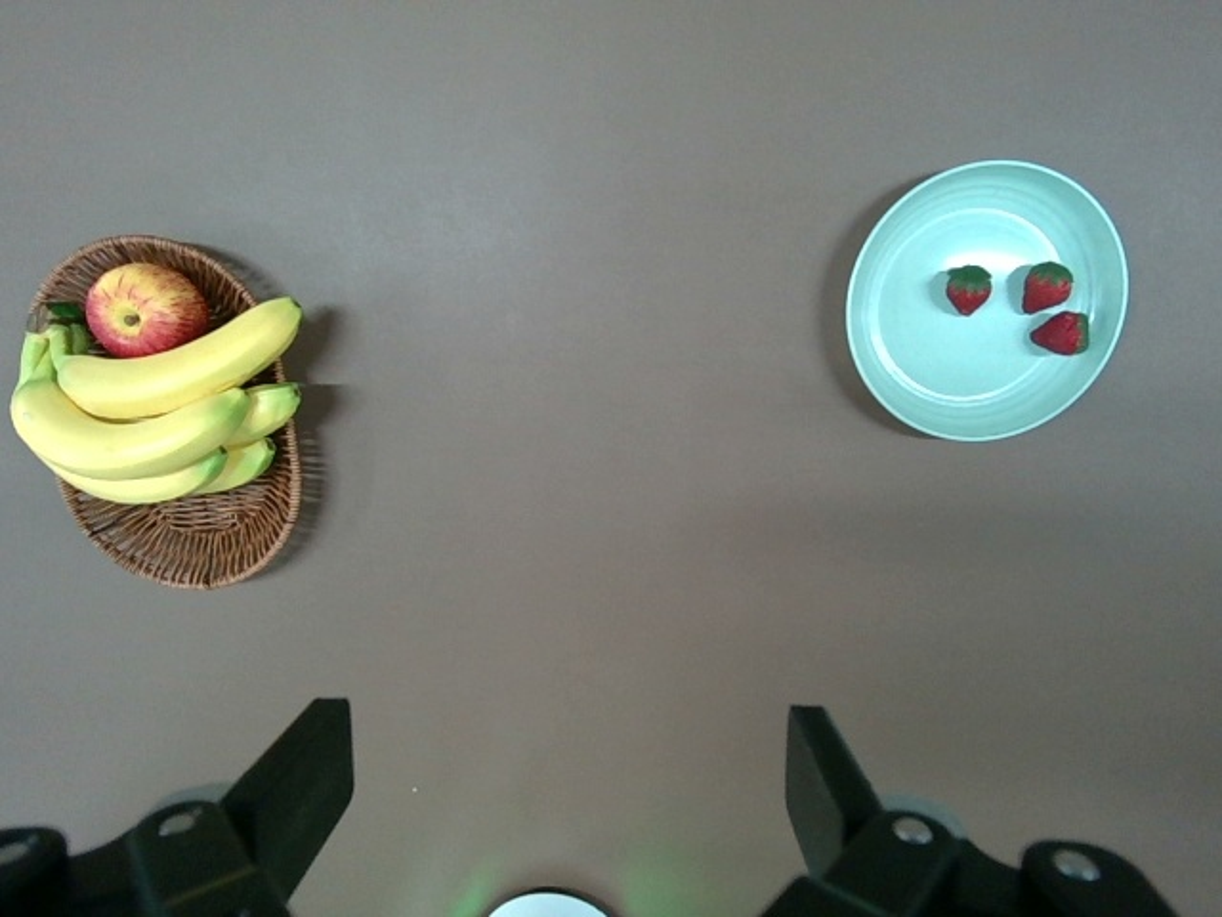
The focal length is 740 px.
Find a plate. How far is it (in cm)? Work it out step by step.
Position in the image: (969, 381)
Opposite edges: (987, 161), (987, 440)
Size in the image = 440 − 161 = 279 px
True size ≈ 19.9 cm
Depth = focal length × true size / size in the image = 740 × 19.9 / 279 = 52.8 cm
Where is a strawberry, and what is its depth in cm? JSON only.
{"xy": [1051, 281], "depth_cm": 52.2}
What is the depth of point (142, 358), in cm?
51.9
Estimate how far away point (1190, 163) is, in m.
0.525
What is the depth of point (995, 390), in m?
0.561
